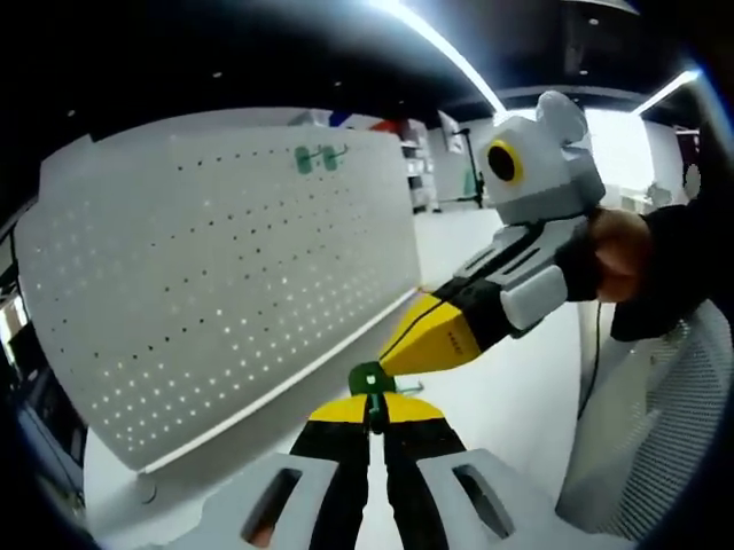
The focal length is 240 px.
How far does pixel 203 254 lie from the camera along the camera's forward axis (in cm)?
23.4

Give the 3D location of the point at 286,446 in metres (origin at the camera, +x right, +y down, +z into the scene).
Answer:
(-0.100, 0.196, 0.227)

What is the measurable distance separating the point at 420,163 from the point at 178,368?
4.515 meters

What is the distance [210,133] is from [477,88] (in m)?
4.985

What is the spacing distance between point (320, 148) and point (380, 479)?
0.441m

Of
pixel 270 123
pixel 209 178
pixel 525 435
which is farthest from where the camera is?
pixel 270 123

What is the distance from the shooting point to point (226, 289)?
0.260 meters

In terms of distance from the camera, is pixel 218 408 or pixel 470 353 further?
pixel 218 408

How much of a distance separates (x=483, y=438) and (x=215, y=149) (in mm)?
446

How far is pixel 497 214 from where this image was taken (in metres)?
1.421

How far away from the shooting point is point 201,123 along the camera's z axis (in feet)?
5.980

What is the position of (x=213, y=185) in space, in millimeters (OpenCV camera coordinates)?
(-186, -113, 231)

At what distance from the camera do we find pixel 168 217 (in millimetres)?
194

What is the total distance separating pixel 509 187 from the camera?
4.90 inches

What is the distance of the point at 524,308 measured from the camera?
0.090 meters

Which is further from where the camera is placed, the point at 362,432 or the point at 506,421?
the point at 506,421

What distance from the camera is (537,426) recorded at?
18.0cm
